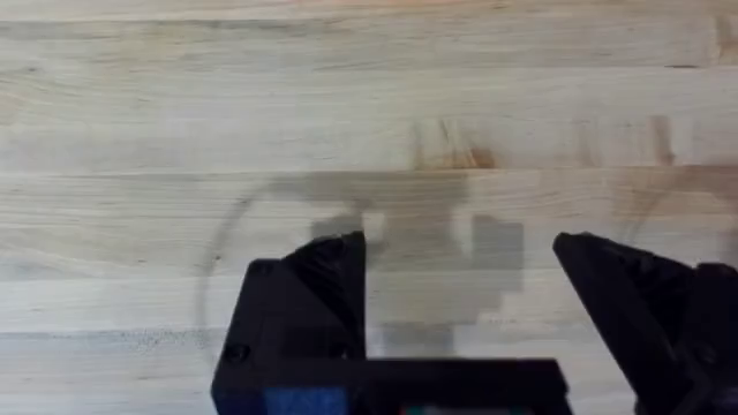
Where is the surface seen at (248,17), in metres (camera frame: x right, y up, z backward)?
(-0.105, 0.174, -0.378)

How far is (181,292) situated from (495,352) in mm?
288

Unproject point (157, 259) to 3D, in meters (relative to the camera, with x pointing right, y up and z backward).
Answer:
(-0.186, -0.043, -0.376)

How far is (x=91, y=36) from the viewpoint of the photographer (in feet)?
1.23

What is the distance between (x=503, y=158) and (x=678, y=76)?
17.8 cm

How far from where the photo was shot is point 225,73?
37.7 cm

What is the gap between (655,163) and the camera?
1.259 ft

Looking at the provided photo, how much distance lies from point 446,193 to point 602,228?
0.15 meters

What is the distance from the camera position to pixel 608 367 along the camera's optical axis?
383mm

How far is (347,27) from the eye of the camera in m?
0.38

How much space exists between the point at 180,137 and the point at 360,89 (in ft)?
0.55

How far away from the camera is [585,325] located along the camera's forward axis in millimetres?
383

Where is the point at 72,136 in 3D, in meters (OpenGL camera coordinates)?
(-0.262, 0.067, -0.375)

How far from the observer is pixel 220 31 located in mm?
377

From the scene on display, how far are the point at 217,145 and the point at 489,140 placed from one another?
24.6 cm

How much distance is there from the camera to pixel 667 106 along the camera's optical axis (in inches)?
15.11

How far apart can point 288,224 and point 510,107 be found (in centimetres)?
22.7

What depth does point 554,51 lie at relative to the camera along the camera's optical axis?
382 mm
